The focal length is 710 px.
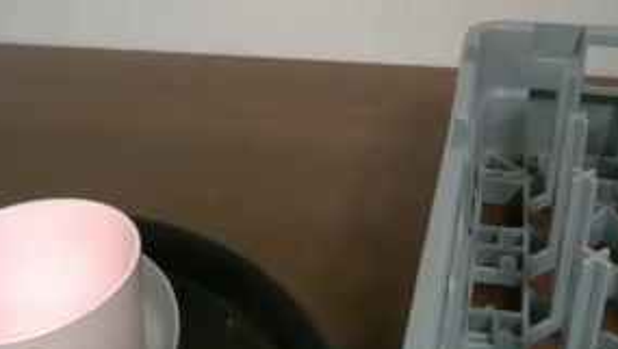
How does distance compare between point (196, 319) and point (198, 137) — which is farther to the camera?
point (198, 137)

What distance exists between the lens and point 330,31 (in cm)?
62.0

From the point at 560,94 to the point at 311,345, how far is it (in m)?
0.209

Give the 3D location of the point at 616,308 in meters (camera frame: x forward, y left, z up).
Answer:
(0.331, -0.151, -0.066)

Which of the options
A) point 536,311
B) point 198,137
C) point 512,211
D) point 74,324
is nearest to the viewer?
point 74,324

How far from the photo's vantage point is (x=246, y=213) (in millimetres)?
441

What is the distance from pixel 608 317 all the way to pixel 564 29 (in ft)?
0.573

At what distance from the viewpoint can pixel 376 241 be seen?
40.8 centimetres

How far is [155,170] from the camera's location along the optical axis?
491 mm

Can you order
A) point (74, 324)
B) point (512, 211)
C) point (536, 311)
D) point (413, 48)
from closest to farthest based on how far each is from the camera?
1. point (74, 324)
2. point (536, 311)
3. point (512, 211)
4. point (413, 48)

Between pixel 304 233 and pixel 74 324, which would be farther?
pixel 304 233

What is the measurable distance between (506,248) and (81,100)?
1.239 feet

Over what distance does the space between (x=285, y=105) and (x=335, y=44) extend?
0.095 metres

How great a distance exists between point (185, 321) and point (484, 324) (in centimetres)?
14.3

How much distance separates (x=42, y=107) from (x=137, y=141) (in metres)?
0.108

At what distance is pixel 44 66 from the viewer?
0.656 meters

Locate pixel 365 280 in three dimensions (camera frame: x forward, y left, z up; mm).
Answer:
(378, -31, -57)

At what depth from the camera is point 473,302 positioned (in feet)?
1.120

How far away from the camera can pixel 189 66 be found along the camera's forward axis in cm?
64.1

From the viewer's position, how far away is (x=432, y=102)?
55.5cm

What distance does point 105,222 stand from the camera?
28.1 centimetres

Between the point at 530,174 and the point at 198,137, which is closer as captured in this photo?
the point at 530,174

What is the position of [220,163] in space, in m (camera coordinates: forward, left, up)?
(0.495, 0.059, 0.008)
